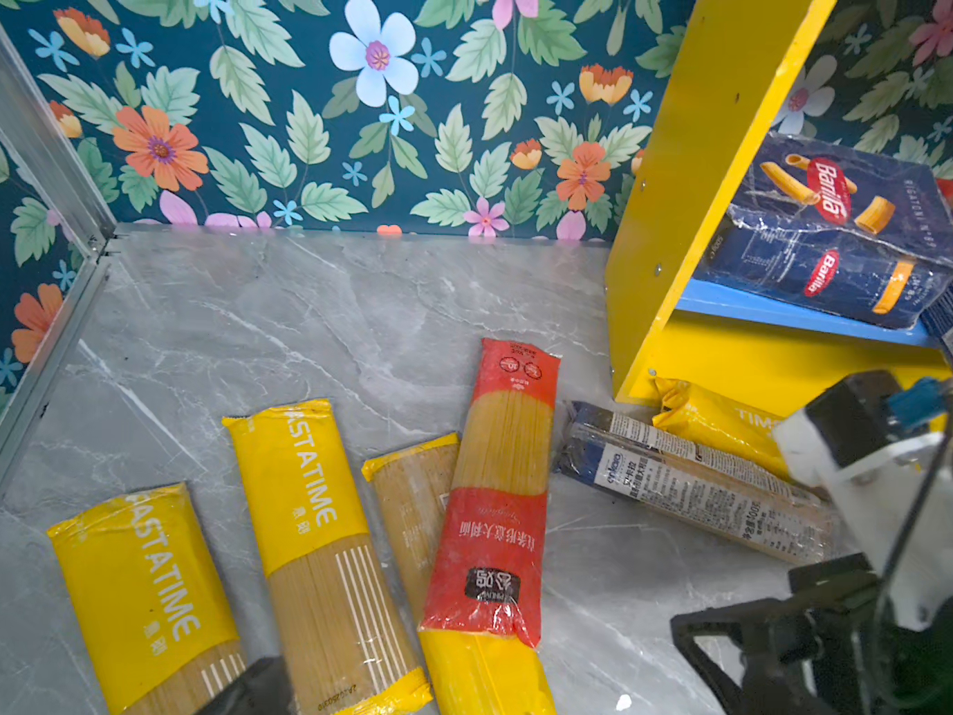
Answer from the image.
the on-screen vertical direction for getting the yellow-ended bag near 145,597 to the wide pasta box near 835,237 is up
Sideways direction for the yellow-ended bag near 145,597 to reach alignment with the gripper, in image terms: right.
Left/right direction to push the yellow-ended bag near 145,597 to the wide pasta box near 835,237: right.
